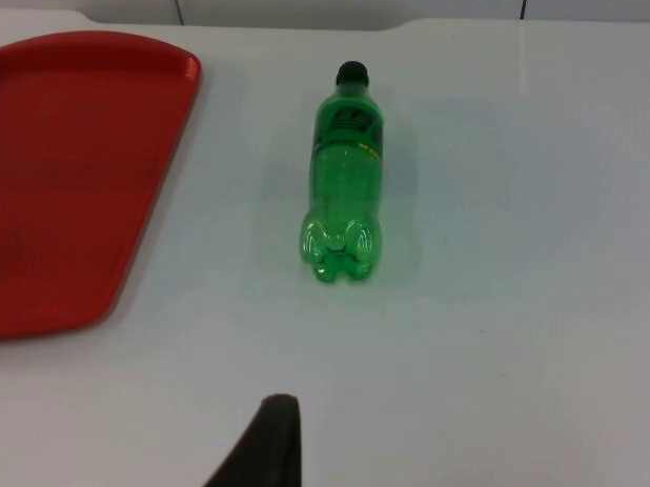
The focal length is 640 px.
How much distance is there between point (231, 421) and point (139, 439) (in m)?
0.060

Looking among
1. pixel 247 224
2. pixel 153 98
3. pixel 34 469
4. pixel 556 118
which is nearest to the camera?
pixel 34 469

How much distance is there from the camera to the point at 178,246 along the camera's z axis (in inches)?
20.65

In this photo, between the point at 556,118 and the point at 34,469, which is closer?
the point at 34,469

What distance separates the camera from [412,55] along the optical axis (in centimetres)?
68.8

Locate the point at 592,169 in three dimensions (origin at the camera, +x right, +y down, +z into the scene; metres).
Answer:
(0.229, -0.063, 0.554)

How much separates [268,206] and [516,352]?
9.30 inches

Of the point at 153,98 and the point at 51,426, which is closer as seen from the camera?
the point at 51,426

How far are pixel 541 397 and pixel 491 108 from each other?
1.007 ft

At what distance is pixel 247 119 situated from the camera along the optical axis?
2.072 ft

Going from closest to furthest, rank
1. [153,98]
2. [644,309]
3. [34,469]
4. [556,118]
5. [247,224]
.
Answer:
[34,469] < [644,309] < [247,224] < [556,118] < [153,98]

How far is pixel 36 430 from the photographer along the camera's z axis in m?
0.421

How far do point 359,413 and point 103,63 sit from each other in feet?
1.586

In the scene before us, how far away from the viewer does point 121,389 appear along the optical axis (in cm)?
43.8

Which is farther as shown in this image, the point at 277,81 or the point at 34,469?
the point at 277,81

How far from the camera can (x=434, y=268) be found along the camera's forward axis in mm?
492

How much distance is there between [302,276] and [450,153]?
0.189 metres

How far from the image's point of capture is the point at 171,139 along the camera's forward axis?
603mm

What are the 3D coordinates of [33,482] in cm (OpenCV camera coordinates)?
(-18.1, 14.9, 39.8)

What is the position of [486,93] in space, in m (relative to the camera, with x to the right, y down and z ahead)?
(0.158, -0.147, 0.636)

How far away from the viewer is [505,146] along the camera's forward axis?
1.906 ft

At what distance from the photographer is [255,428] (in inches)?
3.96

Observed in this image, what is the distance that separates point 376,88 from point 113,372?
377 millimetres
